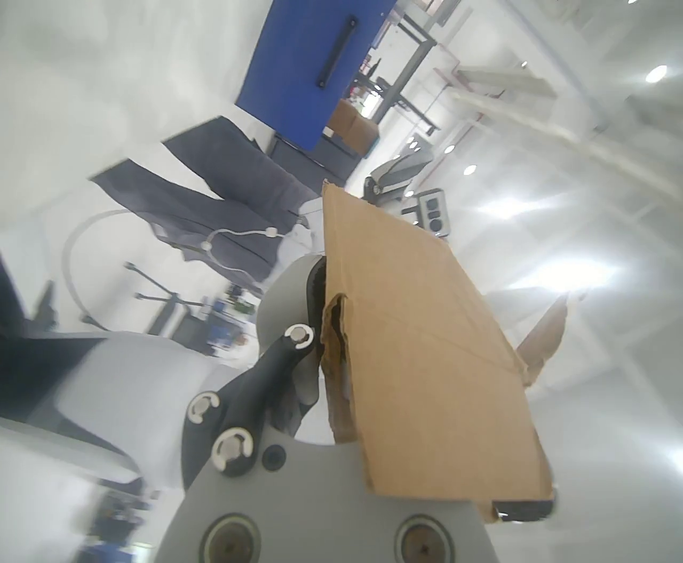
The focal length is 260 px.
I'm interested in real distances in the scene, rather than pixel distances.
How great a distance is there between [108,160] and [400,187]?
311 millimetres

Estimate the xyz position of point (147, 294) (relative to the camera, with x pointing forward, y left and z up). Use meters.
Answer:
(2.394, 1.767, -0.128)

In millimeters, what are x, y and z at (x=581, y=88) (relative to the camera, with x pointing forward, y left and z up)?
(3989, -4373, 3367)

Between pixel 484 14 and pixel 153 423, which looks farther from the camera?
pixel 484 14

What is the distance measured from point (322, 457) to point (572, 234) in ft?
19.993

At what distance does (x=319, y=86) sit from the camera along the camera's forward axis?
0.529m

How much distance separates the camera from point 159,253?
2.275 metres

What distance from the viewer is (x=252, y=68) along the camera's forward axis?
1.567 feet

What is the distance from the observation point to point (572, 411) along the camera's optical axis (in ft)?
11.536

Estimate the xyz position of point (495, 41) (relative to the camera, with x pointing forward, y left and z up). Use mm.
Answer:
(5000, -3489, 5103)

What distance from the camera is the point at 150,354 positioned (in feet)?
1.460

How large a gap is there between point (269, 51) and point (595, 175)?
20.738 feet

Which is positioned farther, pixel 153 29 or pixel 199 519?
pixel 153 29

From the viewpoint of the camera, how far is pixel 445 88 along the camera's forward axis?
6.154 meters

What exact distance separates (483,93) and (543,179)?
290.0 centimetres

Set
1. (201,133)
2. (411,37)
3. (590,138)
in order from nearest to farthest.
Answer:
(201,133), (411,37), (590,138)

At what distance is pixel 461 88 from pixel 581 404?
7212 mm

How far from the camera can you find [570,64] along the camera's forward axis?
3846 mm

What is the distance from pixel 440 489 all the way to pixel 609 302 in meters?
5.381

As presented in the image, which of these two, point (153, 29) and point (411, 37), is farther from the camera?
point (411, 37)

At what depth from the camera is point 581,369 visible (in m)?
3.552

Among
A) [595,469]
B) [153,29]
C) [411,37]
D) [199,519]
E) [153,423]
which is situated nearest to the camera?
[199,519]

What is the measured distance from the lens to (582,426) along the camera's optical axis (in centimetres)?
329.1
